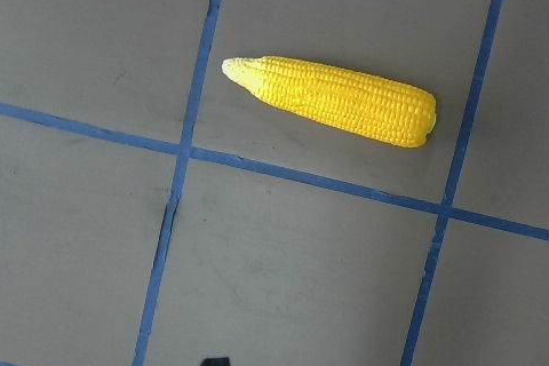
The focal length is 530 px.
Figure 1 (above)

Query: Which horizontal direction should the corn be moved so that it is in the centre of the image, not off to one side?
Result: left
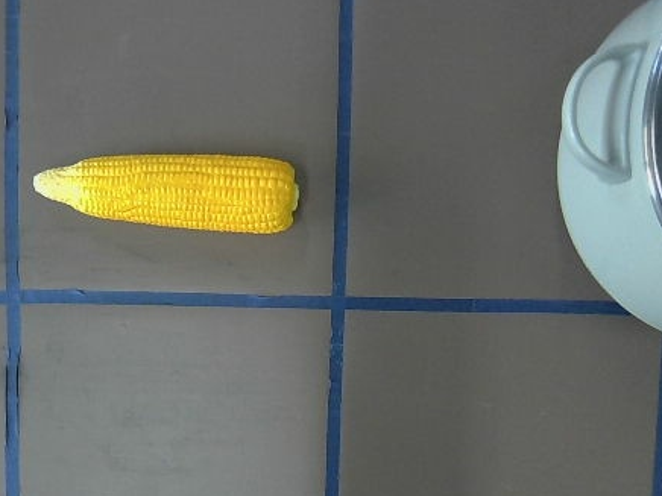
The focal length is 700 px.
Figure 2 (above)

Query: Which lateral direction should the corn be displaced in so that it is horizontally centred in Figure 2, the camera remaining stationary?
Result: right
